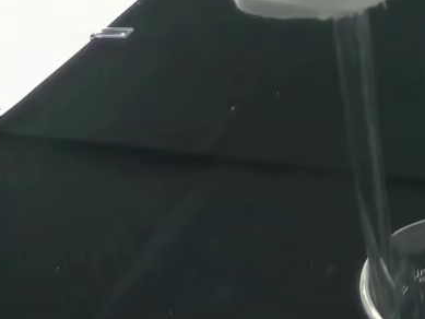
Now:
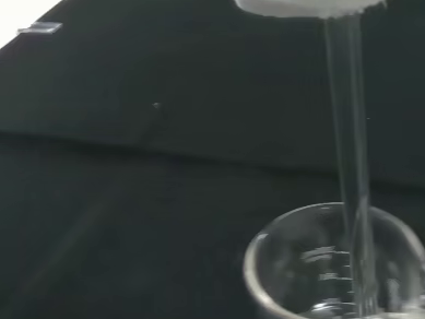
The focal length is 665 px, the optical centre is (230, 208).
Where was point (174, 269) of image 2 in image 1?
[259, 282]
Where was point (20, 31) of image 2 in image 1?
[93, 36]
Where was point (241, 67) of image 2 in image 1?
[320, 69]
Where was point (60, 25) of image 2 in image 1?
[132, 30]
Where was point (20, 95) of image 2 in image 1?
[94, 101]
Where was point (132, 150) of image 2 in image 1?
[210, 156]
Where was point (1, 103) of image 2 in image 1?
[76, 109]
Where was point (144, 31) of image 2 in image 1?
[217, 34]
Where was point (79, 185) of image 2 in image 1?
[156, 192]
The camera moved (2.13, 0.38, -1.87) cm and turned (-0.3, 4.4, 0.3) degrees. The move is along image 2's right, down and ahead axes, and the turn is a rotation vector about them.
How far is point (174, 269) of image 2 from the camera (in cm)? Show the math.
In image 1: (259, 282)
Lens distortion: small
Without the rotation = (259, 282) rotated by (0.3, -4.4, -0.3) degrees = (208, 278)
Disparity in x = 208 - 174 = 34 px
Pixels from centre = 208 - 230 = -22 px
Depth = (focal length × move right - pixels from centre × move ahead) / disparity = (665 × 2.13 - (-22) × (-1.87)) / 34 = (1416.45 - 41.14) / 34 = 1375.31 / 34 = 40.5 cm
